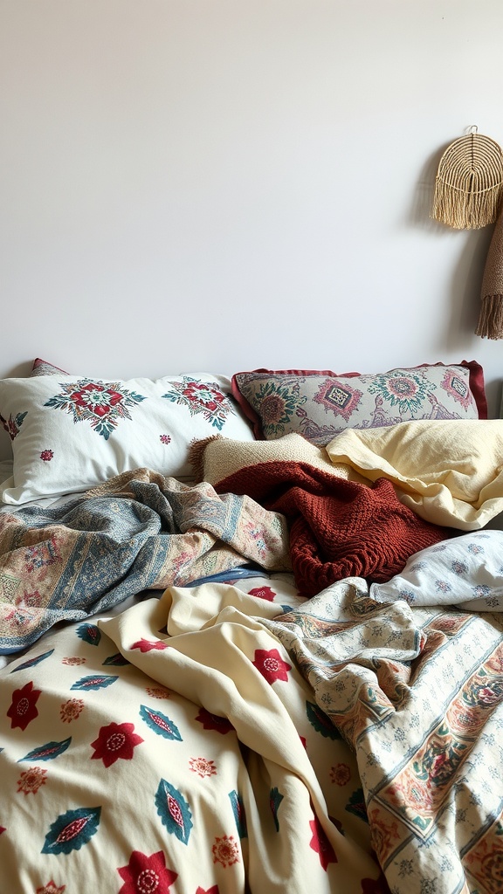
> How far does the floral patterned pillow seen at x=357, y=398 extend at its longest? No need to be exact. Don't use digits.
seventy centimetres
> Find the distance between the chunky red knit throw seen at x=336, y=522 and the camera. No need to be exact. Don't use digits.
two hundred twenty-four centimetres
